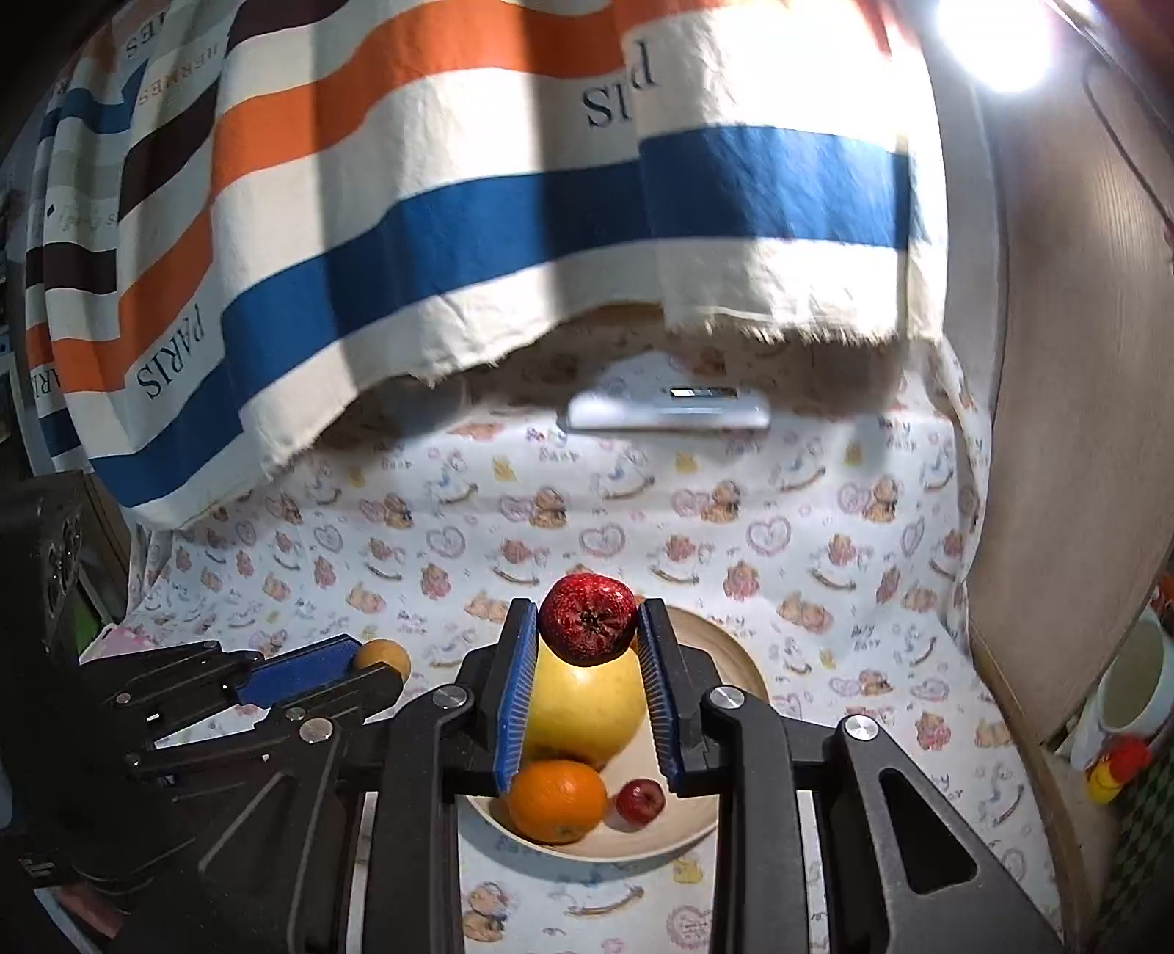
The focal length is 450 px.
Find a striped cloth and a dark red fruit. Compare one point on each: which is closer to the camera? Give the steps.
Striped cloth: at (356, 194), depth ≈ 21.2 cm
Dark red fruit: at (588, 610), depth ≈ 11.8 cm
Compare the depths: 11.8 < 21.2
Answer: dark red fruit
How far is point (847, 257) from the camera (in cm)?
18.3
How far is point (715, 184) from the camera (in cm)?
18.0
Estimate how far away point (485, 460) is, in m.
0.326
